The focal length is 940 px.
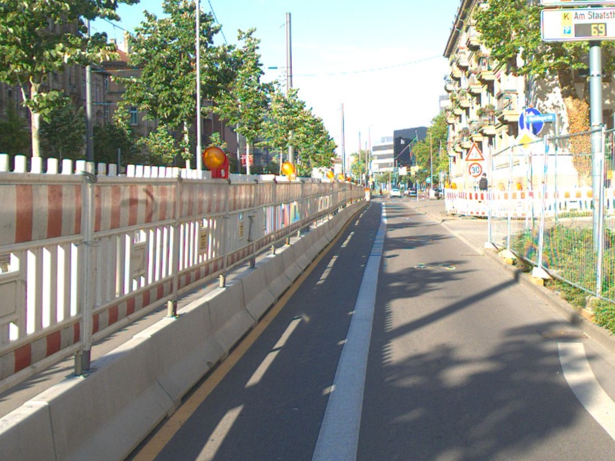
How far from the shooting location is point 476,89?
64.3 meters

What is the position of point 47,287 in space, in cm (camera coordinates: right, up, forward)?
(-124, -26, 470)

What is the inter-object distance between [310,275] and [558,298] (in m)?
5.30

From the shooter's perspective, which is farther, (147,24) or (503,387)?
(147,24)

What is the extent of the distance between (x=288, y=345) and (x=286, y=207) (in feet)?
19.4

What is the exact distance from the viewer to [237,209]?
397 inches

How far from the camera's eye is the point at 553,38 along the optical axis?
593 inches

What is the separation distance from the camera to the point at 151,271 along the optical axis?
6.65 metres

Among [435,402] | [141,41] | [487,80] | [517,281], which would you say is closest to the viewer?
[435,402]

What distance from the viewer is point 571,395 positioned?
22.6 feet

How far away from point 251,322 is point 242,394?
2920 mm

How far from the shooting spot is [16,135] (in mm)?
63467

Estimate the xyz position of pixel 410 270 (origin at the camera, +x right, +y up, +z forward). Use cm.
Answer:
(188, -70, 1713)

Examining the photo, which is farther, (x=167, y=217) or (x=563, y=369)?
(x=563, y=369)

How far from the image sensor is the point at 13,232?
173 inches

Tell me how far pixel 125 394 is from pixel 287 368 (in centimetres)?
252

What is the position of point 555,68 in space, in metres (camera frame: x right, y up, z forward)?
(8.75, 5.46, 32.56)

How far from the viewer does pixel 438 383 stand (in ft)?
24.5

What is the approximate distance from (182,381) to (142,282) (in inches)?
36.8

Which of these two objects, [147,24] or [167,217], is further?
[147,24]

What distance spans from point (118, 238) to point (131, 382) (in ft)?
2.77

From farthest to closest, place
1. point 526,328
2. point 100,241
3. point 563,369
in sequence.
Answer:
point 526,328
point 563,369
point 100,241

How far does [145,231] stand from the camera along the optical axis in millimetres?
6564
